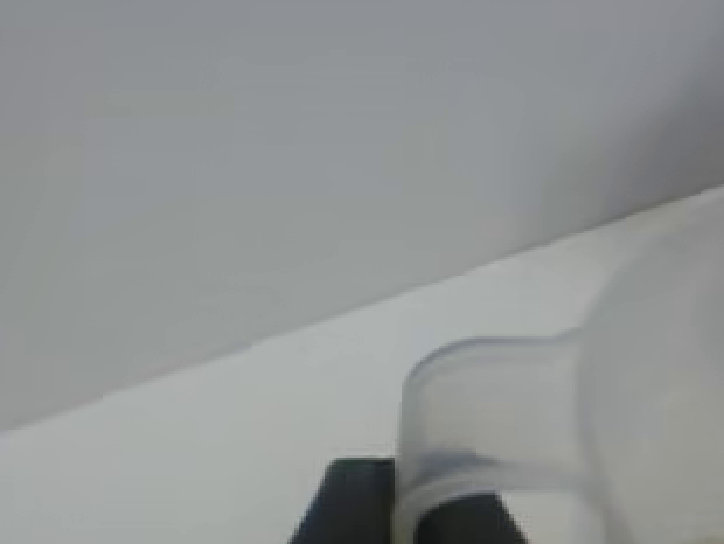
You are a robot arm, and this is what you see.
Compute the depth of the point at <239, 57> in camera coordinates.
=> 37.4 centimetres
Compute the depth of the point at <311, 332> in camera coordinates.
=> 44.1 centimetres
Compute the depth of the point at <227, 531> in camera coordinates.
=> 36.1 centimetres
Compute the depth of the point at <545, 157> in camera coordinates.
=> 44.5 centimetres
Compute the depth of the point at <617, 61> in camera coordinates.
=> 43.3 centimetres
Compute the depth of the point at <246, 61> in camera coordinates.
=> 37.6 centimetres
